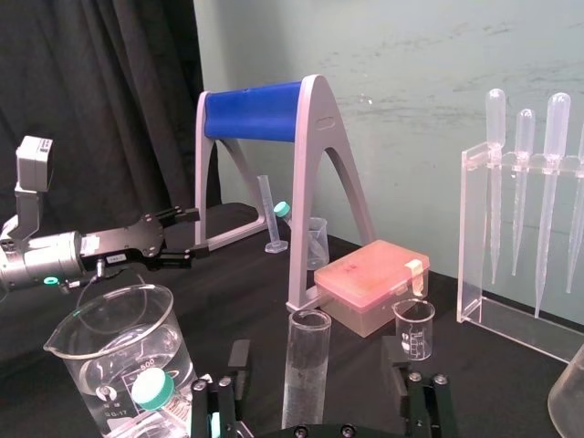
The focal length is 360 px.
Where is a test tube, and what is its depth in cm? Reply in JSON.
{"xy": [308, 328], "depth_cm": 14.3}
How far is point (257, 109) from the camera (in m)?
0.480
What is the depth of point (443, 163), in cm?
72.1
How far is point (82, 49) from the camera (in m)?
1.011
